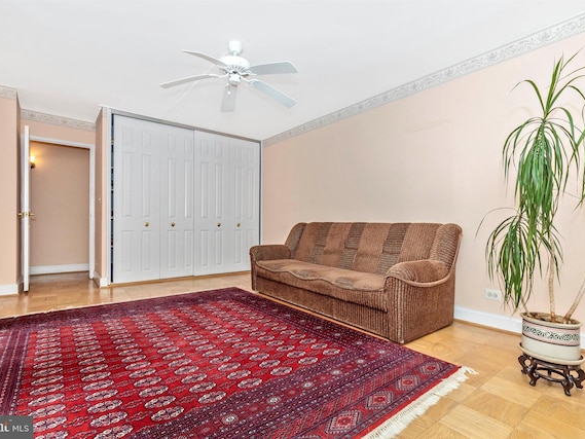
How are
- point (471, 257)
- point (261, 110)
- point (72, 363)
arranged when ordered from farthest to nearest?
point (261, 110) → point (471, 257) → point (72, 363)

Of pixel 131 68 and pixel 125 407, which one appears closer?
pixel 125 407

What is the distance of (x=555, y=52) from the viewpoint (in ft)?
8.08

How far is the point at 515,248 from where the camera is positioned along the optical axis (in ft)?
6.10

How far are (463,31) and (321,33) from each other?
116cm

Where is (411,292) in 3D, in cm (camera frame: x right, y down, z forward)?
(93, 57, 239)

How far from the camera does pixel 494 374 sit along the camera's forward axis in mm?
1935

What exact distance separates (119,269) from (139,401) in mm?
3383

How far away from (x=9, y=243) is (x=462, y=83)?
5.62 m

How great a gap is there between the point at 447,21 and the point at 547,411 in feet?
8.73

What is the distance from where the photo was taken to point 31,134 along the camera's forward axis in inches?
182

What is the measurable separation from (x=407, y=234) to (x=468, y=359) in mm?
1275

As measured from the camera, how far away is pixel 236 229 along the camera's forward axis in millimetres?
5752

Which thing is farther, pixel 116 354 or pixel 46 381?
pixel 116 354

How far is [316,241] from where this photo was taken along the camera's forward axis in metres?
4.10

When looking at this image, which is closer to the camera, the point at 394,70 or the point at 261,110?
the point at 394,70

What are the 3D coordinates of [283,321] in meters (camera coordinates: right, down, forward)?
(-0.09, 0.96, 2.90)

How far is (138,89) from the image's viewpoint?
3748 millimetres

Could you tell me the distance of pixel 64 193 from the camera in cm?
594

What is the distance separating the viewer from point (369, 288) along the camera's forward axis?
254cm

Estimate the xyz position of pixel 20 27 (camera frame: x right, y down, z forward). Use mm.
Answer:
(-2263, -1596, 2541)

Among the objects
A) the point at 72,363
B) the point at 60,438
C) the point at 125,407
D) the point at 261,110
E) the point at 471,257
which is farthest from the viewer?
the point at 261,110

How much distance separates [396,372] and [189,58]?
3.20 metres
